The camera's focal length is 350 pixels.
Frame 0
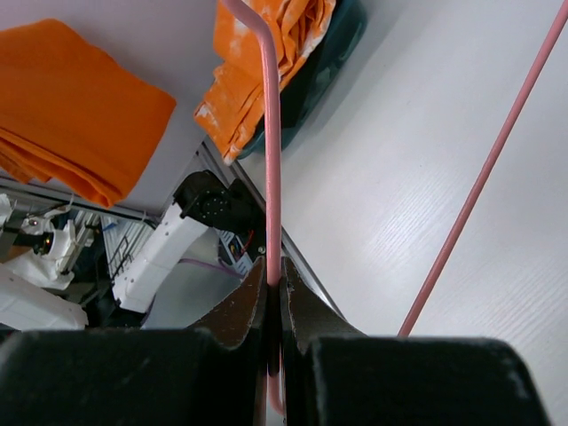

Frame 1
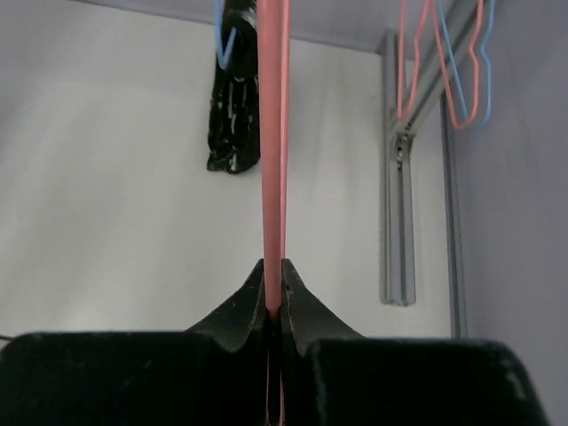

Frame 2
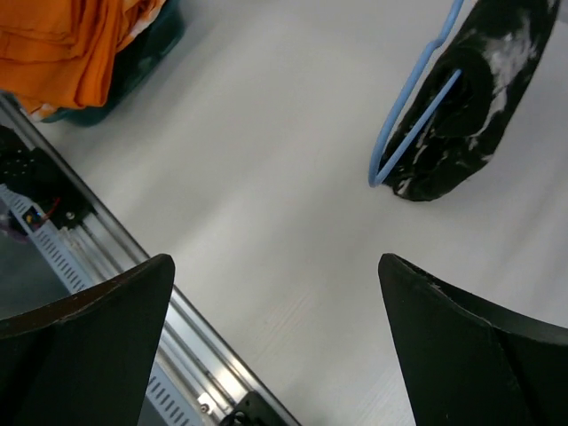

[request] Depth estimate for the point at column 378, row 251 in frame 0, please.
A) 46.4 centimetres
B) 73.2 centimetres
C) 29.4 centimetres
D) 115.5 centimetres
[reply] A
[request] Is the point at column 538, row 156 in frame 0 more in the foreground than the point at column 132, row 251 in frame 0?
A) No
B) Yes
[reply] B
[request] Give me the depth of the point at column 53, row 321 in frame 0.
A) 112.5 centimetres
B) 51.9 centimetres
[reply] B
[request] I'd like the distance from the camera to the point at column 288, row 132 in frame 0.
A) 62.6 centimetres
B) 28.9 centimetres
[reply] A
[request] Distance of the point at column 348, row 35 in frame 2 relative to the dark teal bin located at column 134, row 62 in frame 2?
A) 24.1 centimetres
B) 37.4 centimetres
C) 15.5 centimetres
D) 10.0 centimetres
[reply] B
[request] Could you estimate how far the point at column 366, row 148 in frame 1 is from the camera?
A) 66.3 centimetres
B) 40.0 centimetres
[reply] A
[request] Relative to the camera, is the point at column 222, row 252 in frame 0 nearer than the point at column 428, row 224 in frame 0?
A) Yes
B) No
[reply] B
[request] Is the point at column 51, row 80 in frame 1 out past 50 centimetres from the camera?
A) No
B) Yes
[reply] B
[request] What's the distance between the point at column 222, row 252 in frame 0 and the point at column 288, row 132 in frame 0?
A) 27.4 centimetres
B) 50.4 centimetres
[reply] A
